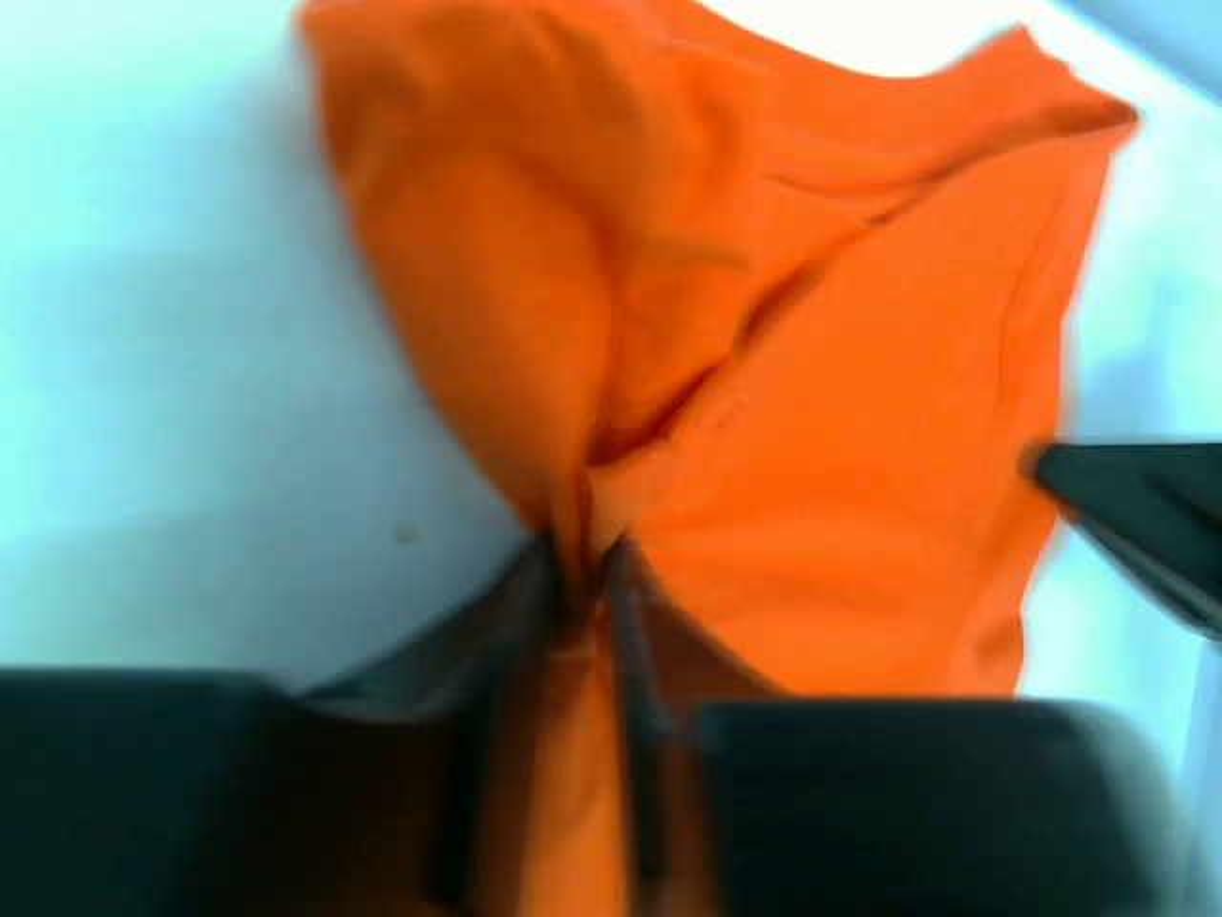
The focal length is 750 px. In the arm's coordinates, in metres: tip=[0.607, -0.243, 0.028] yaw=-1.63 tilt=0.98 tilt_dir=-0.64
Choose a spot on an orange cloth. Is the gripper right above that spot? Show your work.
Orange cloth: pixel (728, 291)
Going straight down, the gripper lands at: (578, 552)
Error right in the picture ≈ 0.040 m
Error up in the picture ≈ 0.054 m
Picture right, in the arm's axes = (cos(yaw), sin(yaw)) = (cos(-1.63), sin(-1.63)) = (-0.059, -0.998)
Picture up, in the arm's axes = (-sin(yaw), cos(yaw)) = (0.998, -0.059)
Move = error right × picture right + error up × picture up = 0.040 × (-0.059, -0.998) + 0.054 × (0.998, -0.059) = (0.052, -0.043) m
New position = tip + move = (0.607, -0.243) + (0.052, -0.043) = (0.659, -0.286) m
Length of the move = √(0.052² + (-0.043)²) = 0.067 m
Lined up (within 0.02 m)? 0.067 ≥ 0.02, so no
